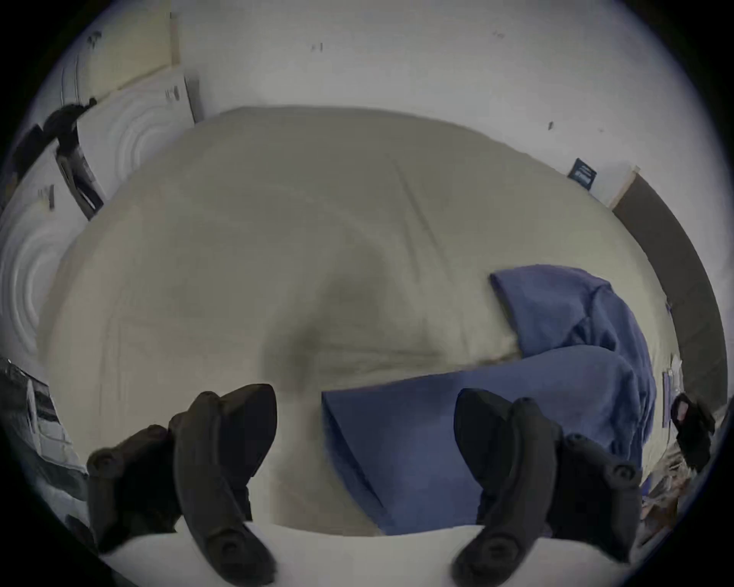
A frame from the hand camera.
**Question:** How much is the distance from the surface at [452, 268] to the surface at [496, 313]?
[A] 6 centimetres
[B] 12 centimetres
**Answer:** [A]

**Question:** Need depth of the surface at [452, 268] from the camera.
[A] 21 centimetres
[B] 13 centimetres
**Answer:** [A]

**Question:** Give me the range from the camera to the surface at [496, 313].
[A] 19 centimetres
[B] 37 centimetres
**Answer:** [A]

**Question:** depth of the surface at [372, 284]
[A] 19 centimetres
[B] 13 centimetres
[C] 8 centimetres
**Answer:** [A]

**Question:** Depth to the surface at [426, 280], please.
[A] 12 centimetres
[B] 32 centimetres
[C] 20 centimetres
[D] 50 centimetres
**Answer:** [C]

